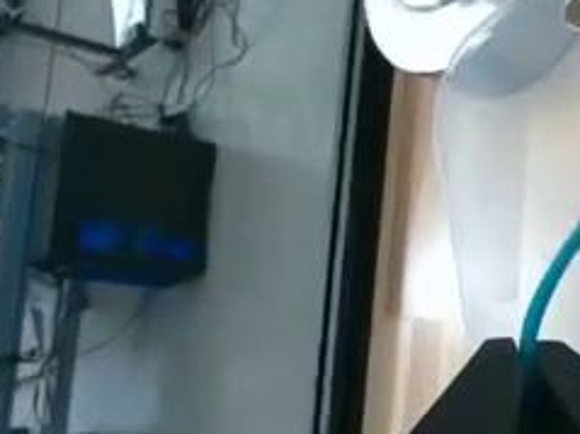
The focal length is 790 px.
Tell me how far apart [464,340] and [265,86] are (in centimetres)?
223.2

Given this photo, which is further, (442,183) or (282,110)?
(282,110)

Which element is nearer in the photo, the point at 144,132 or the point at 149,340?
the point at 144,132

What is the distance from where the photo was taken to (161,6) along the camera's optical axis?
124.12 inches

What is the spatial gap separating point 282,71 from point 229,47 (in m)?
0.423

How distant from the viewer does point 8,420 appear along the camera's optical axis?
2.833 m

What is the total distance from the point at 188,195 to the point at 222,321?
44.1 cm

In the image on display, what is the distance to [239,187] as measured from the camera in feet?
8.362

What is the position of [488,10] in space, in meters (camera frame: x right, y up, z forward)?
(0.074, 0.077, 0.288)

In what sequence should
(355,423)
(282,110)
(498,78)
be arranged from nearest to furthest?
(498,78), (355,423), (282,110)

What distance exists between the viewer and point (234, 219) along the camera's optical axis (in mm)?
2551

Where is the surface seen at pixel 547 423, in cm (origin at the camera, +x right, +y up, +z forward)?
(2.9, -2.4, 8.5)

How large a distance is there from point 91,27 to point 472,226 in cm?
369.7

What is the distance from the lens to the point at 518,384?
0.284 feet

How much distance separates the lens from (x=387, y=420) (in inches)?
14.05

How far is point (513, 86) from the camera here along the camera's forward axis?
310 mm

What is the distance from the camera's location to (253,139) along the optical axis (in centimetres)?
251.3

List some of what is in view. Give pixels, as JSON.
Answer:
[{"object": "blue rubber band", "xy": [549, 280]}]
